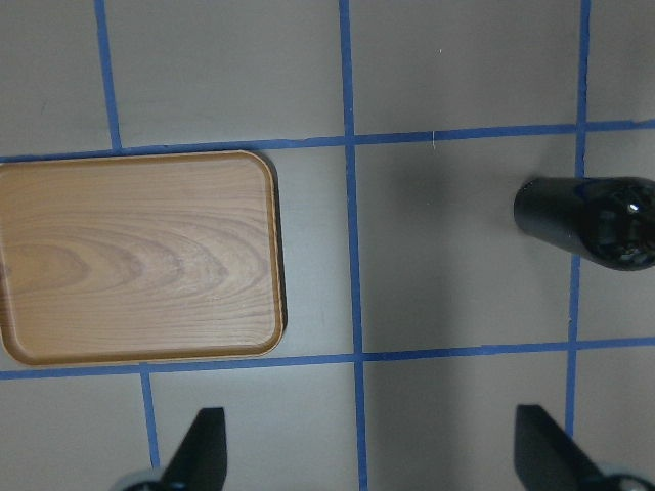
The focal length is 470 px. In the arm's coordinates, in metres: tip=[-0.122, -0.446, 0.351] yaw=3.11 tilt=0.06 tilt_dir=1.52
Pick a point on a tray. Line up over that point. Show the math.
Tray: at (137, 258)
Going straight down, the gripper lands at: (342, 247)
Offset right in the image ≈ -0.222 m
Offset up in the image ≈ -0.009 m
Image right, in the arm's axes = (cos(yaw), sin(yaw)) = (cos(3.11), sin(3.11)) = (-1.000, 0.032)
Image up, in the arm's axes = (-sin(yaw), cos(yaw)) = (-0.032, -1.000)
Move = offset right · image right + offset up · image up = -0.222 · (-1.000, 0.032) + (-0.009) · (-0.032, -1.000) = (0.222, 0.002) m
Target = tip + move = (-0.122, -0.446) + (0.222, 0.002) = (0.100, -0.444) m
Distance to move = √(0.222² + 0.002²) = 0.222 m
Lined up before moving (within 0.02 m)? 0.222 ≥ 0.02, so no
